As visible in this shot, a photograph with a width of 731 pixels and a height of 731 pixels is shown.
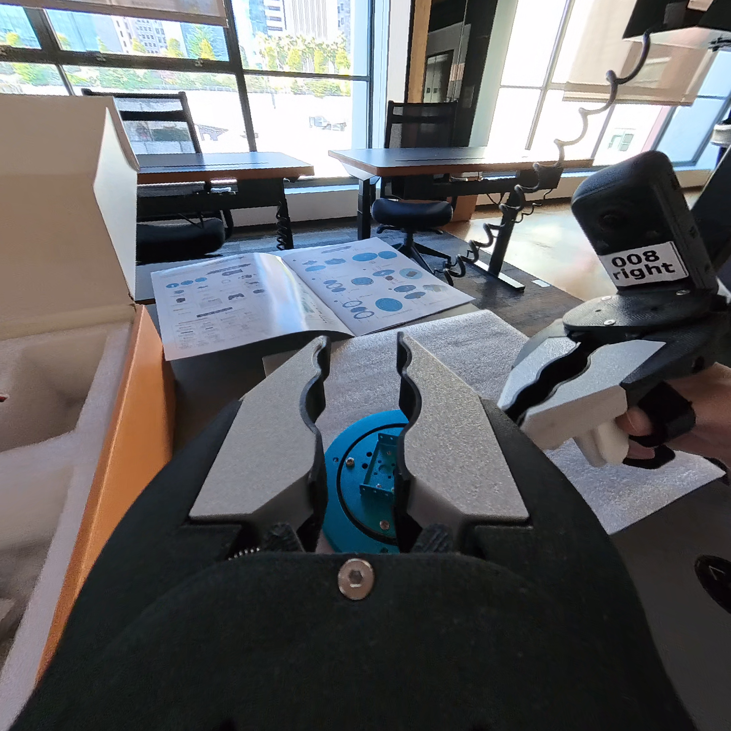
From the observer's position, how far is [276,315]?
359 millimetres

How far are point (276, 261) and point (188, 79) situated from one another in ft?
10.28

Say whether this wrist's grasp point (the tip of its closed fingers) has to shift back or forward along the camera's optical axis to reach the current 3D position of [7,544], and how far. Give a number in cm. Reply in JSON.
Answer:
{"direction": "forward", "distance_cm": 2.3}

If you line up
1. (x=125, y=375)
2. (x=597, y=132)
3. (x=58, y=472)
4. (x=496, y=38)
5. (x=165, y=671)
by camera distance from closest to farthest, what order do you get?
(x=165, y=671)
(x=58, y=472)
(x=125, y=375)
(x=496, y=38)
(x=597, y=132)

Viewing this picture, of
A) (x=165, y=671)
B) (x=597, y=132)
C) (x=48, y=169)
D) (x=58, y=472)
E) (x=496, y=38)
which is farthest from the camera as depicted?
(x=597, y=132)

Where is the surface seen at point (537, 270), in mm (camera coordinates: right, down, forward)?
(1334, -735, 2374)

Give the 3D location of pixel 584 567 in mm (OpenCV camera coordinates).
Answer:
(39, 36, 55)

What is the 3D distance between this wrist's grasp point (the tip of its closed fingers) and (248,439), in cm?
8.5

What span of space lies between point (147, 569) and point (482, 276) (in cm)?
249.3

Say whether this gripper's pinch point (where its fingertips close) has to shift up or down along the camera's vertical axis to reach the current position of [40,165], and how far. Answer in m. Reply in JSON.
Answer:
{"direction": "up", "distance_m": 0.233}

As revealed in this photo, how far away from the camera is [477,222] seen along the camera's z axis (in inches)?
132.82

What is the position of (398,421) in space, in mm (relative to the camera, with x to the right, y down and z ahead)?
(27, 45, 246)

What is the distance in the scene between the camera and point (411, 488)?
70 millimetres

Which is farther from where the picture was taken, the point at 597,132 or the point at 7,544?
the point at 597,132

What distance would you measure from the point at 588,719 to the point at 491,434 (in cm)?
5.1

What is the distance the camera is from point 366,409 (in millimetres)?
284

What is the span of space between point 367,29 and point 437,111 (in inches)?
61.10

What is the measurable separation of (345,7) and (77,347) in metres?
3.75

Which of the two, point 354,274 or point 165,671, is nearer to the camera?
point 165,671

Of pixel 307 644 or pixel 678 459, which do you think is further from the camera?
pixel 678 459

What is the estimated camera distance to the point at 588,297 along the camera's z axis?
2.05 m

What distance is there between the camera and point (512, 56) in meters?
3.20

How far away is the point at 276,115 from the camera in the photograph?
280.6cm

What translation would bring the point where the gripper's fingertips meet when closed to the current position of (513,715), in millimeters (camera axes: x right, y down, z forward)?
(19, 57, -115)

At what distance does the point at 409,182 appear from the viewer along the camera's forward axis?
1352 mm

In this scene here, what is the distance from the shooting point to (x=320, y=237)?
2.92 m

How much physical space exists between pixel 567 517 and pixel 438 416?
36mm
